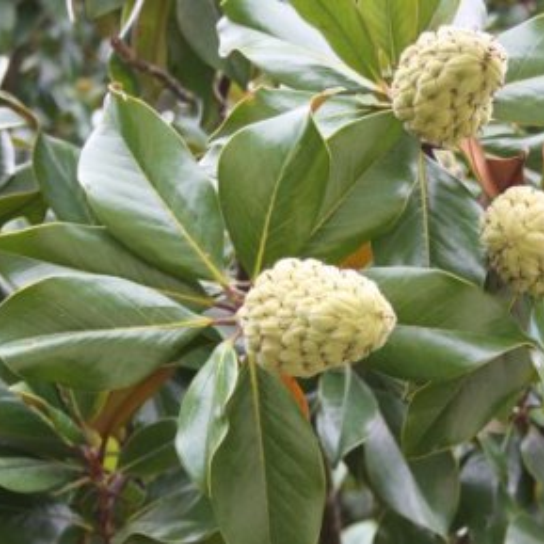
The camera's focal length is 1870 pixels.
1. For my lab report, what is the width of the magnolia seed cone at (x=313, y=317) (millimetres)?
Just about 61 mm.
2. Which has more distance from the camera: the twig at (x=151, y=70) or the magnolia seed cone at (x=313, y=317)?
The twig is deeper.
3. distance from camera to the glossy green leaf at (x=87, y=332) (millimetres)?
1020 mm.
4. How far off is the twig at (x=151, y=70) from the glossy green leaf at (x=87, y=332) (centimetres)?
About 50.3 cm, straight-line.
